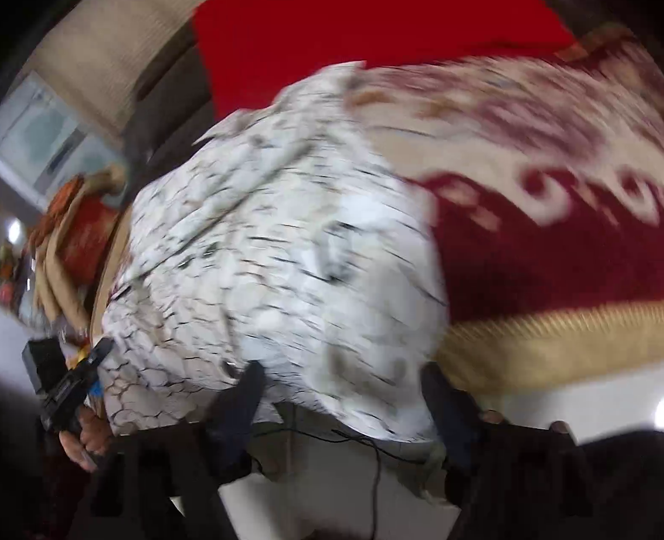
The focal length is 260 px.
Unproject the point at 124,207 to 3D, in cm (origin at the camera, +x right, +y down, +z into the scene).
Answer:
(-77.2, -25.2, 73.5)

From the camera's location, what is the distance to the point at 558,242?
111 mm

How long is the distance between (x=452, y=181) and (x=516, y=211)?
1.95 inches

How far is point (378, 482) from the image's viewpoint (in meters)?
0.471

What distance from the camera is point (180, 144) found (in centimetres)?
63.7

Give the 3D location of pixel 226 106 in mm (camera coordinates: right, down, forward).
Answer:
(-263, -412, 526)

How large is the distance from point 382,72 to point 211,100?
497 millimetres

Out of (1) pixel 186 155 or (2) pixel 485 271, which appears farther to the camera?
(1) pixel 186 155

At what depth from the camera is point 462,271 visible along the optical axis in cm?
13.6

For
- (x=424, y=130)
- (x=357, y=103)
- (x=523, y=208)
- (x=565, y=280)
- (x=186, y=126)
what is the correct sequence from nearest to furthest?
(x=565, y=280) < (x=523, y=208) < (x=424, y=130) < (x=357, y=103) < (x=186, y=126)

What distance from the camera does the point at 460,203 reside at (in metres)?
0.153

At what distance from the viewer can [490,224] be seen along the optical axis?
0.452ft

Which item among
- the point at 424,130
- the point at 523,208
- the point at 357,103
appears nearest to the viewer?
the point at 523,208

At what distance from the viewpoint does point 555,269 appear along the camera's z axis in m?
0.107

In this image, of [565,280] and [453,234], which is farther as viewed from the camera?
[453,234]

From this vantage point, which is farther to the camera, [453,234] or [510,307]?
[453,234]

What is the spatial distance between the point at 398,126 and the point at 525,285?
0.556 ft

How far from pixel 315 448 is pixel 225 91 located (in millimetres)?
940

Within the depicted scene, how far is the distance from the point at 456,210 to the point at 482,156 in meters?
0.058

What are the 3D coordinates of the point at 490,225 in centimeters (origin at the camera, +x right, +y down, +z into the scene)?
(9.5, -2.9, 13.7)

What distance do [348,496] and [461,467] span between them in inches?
25.69

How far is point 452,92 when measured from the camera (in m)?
0.212

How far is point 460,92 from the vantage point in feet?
0.684
